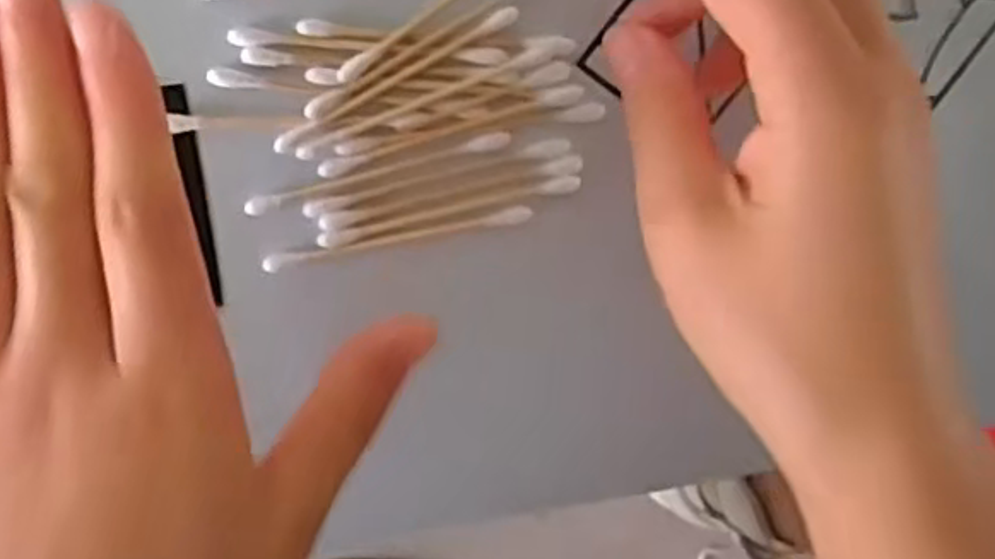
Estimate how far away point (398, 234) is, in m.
0.278
